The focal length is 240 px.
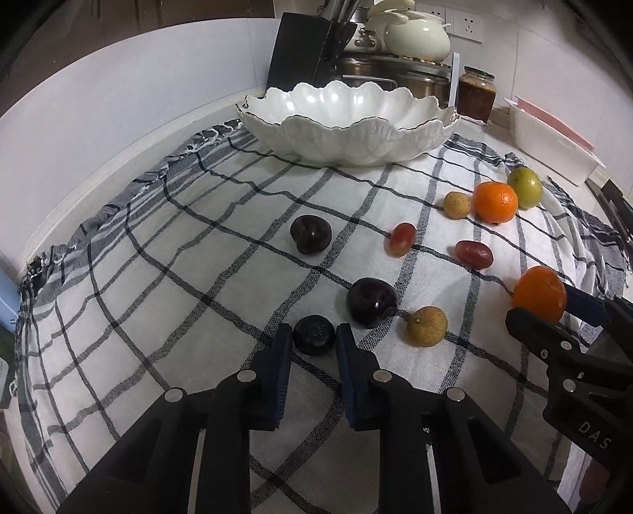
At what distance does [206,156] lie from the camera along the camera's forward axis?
0.987 ft

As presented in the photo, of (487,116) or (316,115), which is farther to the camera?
(487,116)

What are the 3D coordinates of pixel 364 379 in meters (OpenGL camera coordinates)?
(0.017, -0.038, -0.076)

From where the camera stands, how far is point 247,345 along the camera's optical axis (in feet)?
0.424

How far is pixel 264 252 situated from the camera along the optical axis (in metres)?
0.174

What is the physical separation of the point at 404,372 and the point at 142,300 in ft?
0.608

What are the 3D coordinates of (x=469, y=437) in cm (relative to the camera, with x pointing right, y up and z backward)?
(4.0, -4.4, -4.2)

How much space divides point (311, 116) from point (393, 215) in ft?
0.836

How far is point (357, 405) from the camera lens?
6.5 centimetres

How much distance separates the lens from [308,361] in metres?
0.122

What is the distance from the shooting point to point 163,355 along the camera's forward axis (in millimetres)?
125

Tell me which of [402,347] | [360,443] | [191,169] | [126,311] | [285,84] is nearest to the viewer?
[360,443]

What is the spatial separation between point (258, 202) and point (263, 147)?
0.137 meters

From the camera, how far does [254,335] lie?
13.3cm

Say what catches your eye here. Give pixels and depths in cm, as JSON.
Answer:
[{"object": "cloth", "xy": [166, 301], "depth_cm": 15.1}, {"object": "tan longan", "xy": [427, 326], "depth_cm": 11.3}, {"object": "small dark berry", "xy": [313, 334], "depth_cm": 12.0}, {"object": "dark plum", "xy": [371, 303], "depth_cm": 12.2}, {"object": "bowl", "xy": [348, 131], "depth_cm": 17.5}]

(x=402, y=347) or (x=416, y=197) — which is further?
(x=416, y=197)

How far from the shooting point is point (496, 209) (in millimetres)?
163

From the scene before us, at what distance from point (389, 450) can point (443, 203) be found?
21.7 cm
